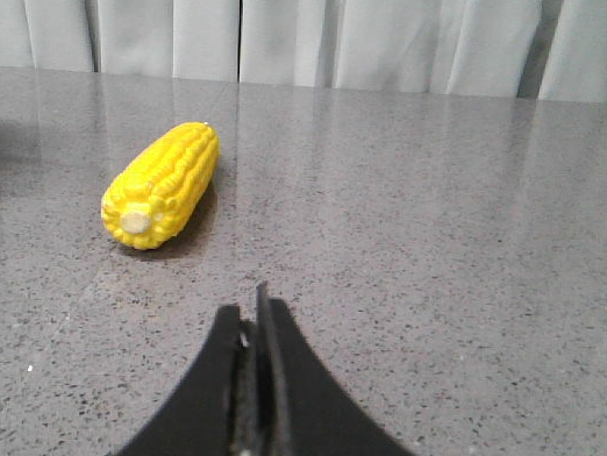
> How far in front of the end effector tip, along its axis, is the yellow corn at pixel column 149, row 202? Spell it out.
Two hundred millimetres.
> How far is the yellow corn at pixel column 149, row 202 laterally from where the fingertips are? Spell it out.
Fifty-seven millimetres left.
